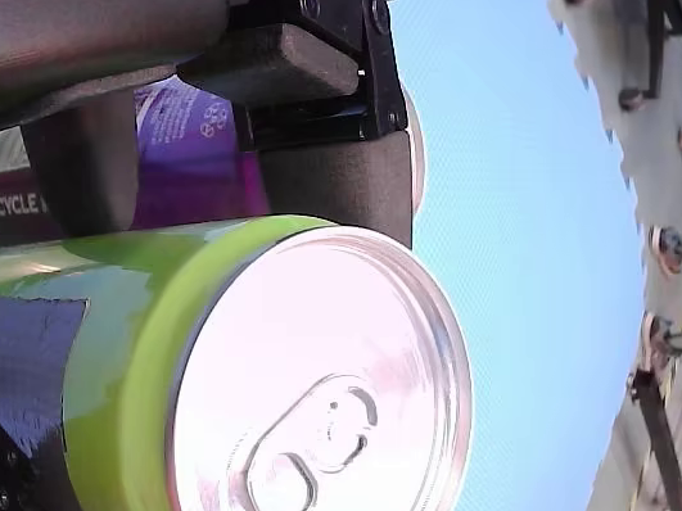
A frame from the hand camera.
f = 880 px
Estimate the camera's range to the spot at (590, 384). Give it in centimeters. 65.2 cm
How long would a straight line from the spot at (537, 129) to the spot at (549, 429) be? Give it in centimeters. 21.1 cm
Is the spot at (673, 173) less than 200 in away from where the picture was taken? yep
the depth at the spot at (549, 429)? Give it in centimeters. 59.5 cm
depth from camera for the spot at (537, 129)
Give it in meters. 0.568 m
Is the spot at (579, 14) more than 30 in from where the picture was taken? yep
